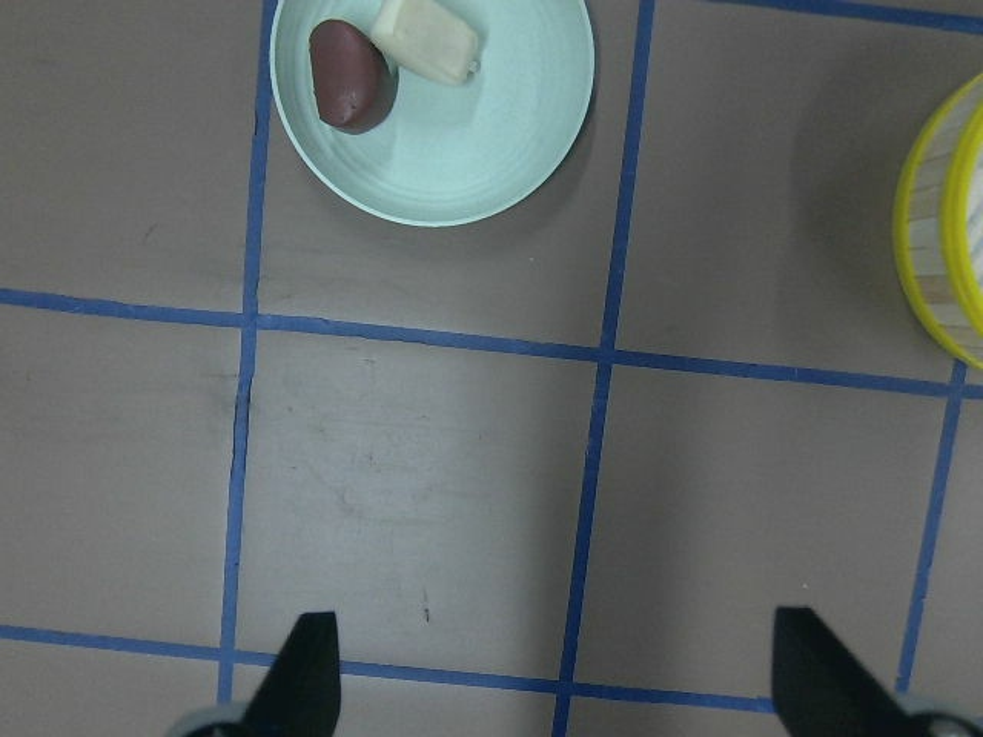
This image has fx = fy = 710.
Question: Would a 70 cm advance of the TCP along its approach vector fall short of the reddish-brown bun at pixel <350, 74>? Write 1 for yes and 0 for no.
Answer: 0

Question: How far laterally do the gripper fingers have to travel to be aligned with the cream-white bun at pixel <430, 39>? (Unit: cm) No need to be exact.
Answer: Close to 5 cm left.

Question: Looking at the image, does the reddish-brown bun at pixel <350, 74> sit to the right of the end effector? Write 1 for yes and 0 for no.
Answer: 0

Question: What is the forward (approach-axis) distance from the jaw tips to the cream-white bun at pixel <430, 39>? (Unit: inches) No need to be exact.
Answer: Approximately 11 in.

